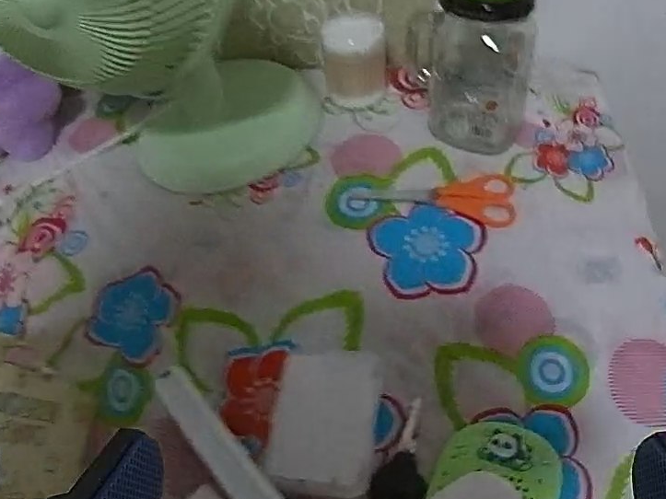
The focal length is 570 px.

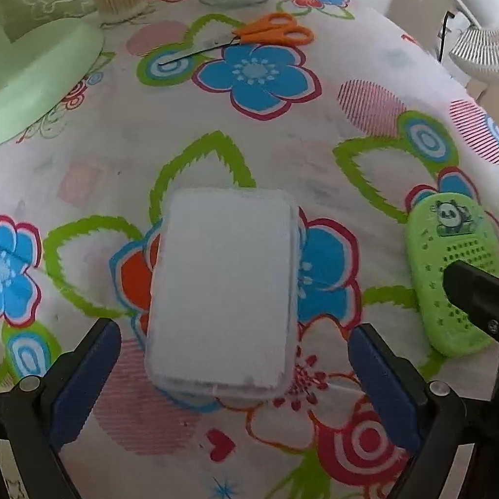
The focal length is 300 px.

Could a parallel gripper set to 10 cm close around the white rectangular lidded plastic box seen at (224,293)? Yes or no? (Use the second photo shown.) Yes.
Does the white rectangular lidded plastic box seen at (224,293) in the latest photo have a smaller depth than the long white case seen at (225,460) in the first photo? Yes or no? Yes.
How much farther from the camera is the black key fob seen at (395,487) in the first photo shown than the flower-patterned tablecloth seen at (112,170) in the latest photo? 13.7 cm.
